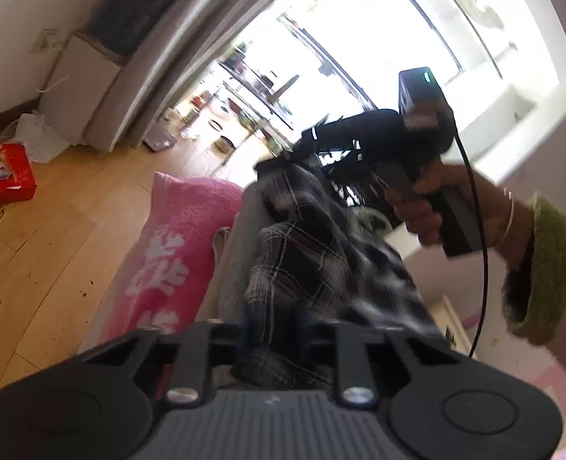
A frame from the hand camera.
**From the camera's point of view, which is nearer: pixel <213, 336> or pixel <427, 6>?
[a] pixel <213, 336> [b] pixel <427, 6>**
a

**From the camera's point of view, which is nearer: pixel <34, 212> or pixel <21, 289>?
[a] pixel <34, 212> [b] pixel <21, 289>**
b

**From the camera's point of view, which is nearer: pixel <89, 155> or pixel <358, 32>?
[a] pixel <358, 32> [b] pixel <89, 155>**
b

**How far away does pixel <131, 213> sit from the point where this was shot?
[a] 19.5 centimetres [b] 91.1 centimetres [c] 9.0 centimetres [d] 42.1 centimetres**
b

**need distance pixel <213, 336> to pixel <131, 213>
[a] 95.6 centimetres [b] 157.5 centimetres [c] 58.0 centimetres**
a

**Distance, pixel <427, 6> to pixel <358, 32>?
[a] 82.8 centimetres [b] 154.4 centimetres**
a

